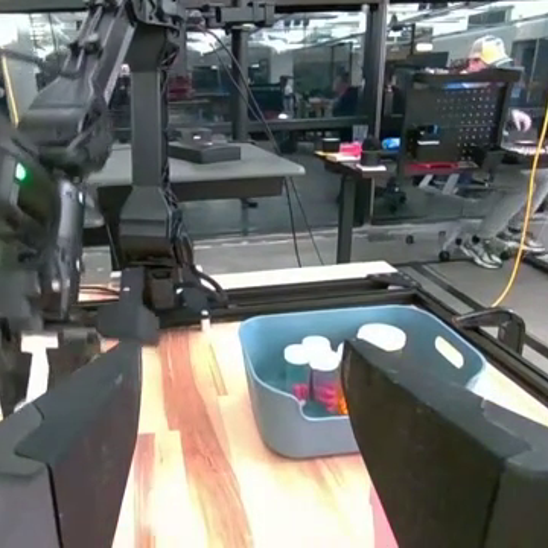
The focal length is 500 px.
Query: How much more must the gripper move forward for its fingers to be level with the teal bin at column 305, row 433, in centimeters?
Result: 24.5 centimeters.
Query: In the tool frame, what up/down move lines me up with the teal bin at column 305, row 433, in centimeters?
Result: Down 21.4 centimeters.
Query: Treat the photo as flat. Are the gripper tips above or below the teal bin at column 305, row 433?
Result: Above.
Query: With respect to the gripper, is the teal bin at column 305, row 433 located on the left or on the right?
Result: Right.
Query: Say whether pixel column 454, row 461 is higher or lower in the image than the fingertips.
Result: Lower.
